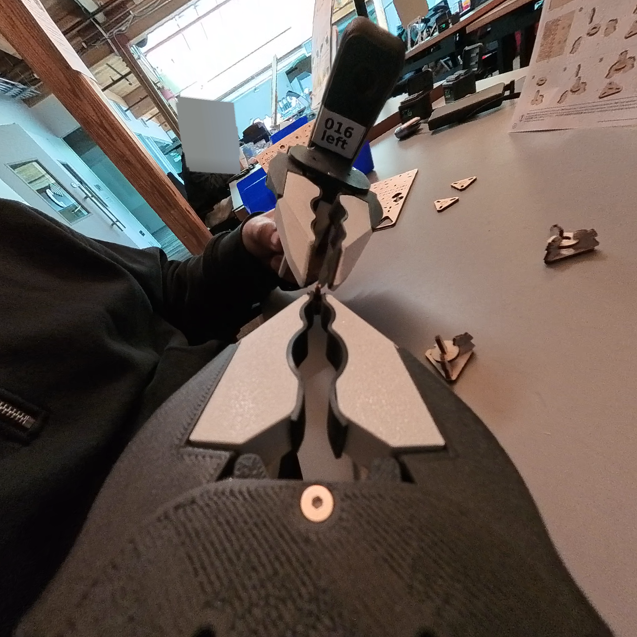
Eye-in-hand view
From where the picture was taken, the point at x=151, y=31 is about 4234 millimetres away.
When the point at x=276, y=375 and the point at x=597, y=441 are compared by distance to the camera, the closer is the point at x=276, y=375.
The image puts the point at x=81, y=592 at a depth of 42 millimetres.
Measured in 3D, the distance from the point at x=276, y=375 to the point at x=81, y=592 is 54 millimetres.
